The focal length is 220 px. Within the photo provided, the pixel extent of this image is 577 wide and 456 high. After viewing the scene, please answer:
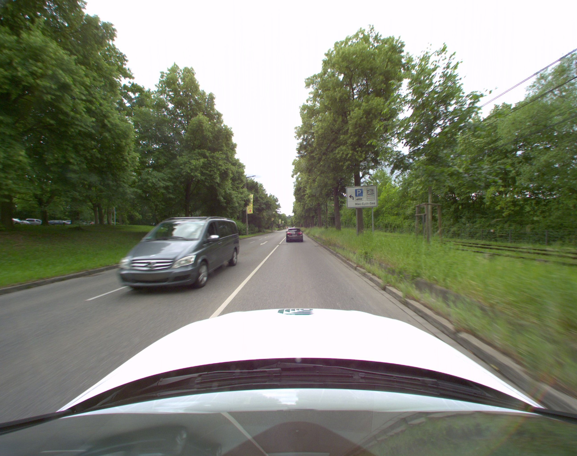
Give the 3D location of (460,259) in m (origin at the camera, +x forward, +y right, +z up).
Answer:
(4.67, 3.63, -0.69)

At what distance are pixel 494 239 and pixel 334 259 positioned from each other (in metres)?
19.0

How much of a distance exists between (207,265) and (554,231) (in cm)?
2300

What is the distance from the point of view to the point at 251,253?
12.9 meters

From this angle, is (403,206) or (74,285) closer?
(74,285)

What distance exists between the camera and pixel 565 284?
2.35 m

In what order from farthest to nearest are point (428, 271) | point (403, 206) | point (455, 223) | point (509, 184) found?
point (403, 206) > point (455, 223) > point (509, 184) > point (428, 271)

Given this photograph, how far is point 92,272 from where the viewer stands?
8.45 meters

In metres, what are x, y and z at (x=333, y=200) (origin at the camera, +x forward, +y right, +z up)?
(25.00, 4.72, 3.04)

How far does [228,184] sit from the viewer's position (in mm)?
24479

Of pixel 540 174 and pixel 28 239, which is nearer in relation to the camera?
pixel 28 239

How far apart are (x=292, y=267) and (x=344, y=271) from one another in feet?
6.34

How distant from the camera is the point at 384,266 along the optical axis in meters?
6.17

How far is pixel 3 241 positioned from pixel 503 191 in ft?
122

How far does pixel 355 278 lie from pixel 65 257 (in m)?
12.9

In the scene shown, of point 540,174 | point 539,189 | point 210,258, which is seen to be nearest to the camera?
point 210,258

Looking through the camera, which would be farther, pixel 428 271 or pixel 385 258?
pixel 385 258

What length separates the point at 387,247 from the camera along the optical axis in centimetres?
659

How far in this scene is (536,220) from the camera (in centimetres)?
1736

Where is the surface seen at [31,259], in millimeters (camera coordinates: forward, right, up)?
(9051, -10922, -1355)

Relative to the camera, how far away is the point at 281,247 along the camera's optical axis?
55.1ft

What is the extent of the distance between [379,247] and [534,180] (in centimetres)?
2068

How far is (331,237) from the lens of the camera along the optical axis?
1797cm
